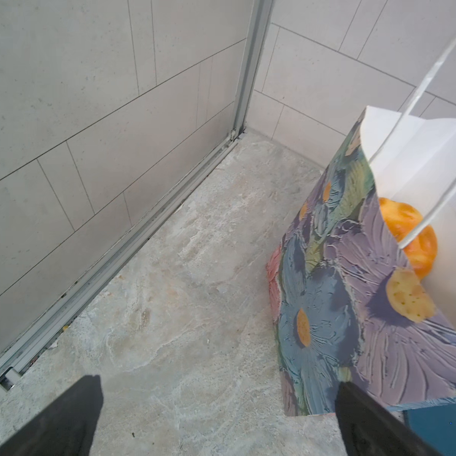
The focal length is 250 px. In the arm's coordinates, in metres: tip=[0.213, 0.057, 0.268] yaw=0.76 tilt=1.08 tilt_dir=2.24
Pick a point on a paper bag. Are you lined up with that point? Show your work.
Paper bag: at (341, 316)
Going straight down, the gripper lands at: (179, 418)
Gap right in the image: about 0.125 m
Gap up in the image: about 0.063 m
Image right, in the arm's axes = (cos(yaw), sin(yaw)) = (cos(0.76), sin(0.76)) = (0.725, 0.689)
Image up, in the arm's axes = (-sin(yaw), cos(yaw)) = (-0.689, 0.725)
Move = gap right * image right + gap up * image up = 0.125 * (0.725, 0.689) + 0.063 * (-0.689, 0.725) = (0.047, 0.132) m
New position = tip + move = (0.213, 0.057) + (0.047, 0.132) = (0.260, 0.189) m
Distance to move = sqrt(0.047^2 + 0.132^2) = 0.140 m
Lined up (within 0.02 m)? 0.140 >= 0.02, so no
